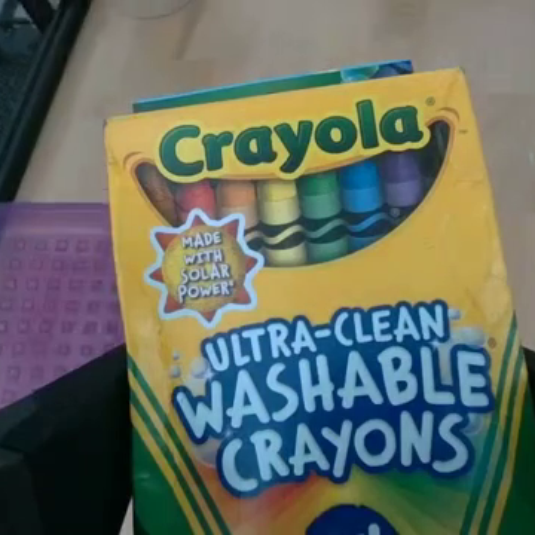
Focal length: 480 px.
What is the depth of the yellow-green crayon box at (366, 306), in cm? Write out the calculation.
Actual size ≈ 6.8 cm
Opposite edges: (125, 327), (510, 294)
Size in the image = sqrt((510 - 125)^2 + (327 - 294)^2) = 386 px
Distance from the camera = focal length * actual size / size in the image = 480 * 6.8 / 386 = 8.5 cm
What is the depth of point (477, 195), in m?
0.088
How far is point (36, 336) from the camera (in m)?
0.362
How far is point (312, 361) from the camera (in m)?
0.083
